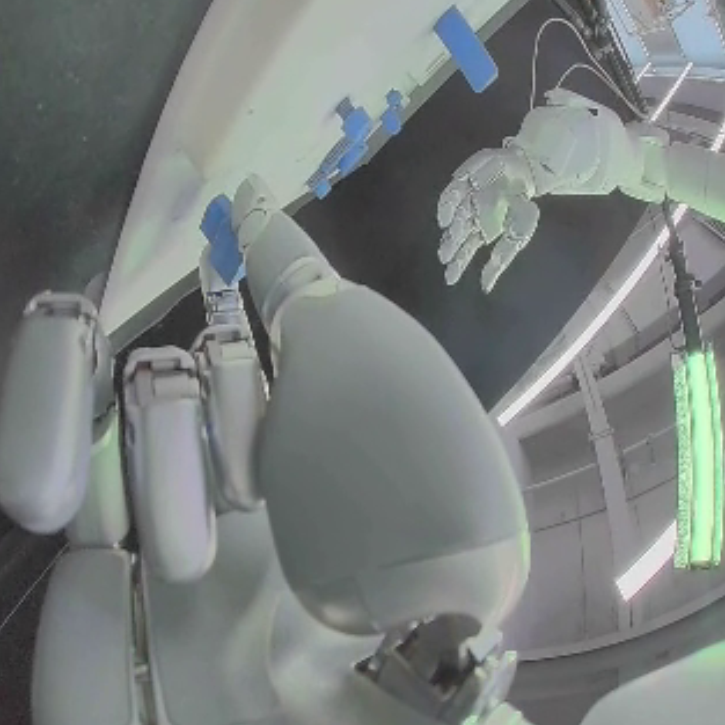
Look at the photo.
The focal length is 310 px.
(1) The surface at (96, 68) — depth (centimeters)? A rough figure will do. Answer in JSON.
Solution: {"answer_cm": 3}
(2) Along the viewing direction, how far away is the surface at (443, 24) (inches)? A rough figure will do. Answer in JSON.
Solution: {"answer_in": 4}
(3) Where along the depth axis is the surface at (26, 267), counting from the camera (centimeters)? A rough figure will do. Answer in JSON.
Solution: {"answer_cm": 5}
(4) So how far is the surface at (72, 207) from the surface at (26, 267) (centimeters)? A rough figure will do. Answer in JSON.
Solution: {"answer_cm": 2}
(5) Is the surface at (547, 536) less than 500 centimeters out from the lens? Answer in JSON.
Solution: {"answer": true}
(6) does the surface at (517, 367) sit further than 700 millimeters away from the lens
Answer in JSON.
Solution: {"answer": true}
